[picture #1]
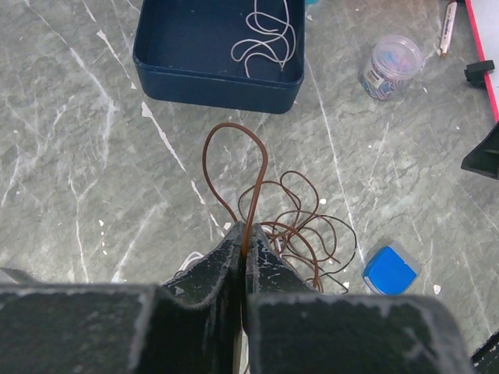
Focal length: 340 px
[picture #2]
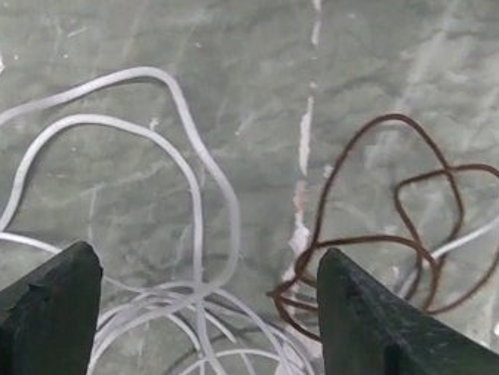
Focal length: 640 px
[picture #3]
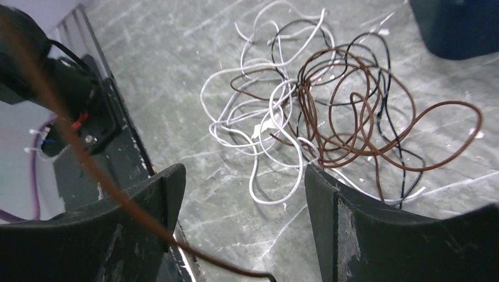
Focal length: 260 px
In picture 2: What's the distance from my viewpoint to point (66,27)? 180 millimeters.
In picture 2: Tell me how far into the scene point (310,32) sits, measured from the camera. 195 millimeters.
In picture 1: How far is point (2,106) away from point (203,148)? 222 millimeters.
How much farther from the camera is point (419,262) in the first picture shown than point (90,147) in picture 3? 53 millimeters.
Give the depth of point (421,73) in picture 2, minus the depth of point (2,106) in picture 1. -168 millimeters.
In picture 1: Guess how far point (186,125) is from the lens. 393 millimeters.
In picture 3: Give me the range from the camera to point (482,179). 159 millimeters.
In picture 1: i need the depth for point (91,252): 338 millimeters.
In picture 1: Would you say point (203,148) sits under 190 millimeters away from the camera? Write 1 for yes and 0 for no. 0
